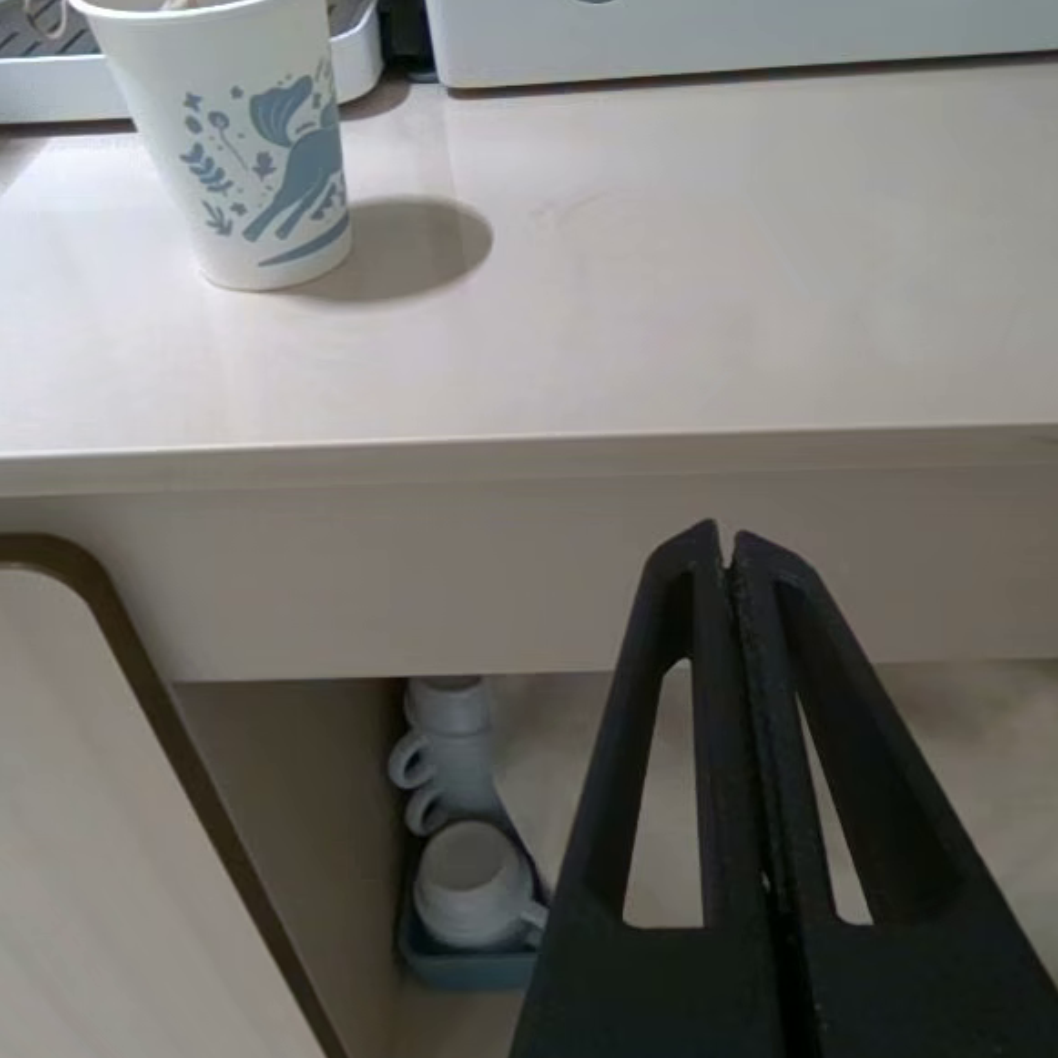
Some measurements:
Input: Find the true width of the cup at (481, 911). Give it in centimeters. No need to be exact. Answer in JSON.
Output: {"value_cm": 7}
